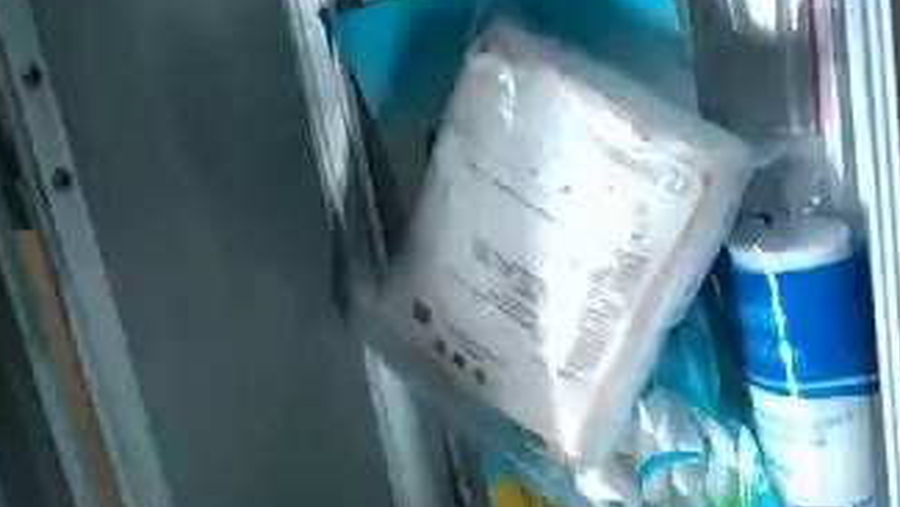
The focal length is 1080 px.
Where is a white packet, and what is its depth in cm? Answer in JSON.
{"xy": [577, 203], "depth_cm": 26.3}
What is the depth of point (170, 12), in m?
0.250
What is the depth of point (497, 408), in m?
0.288
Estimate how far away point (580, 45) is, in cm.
28.4
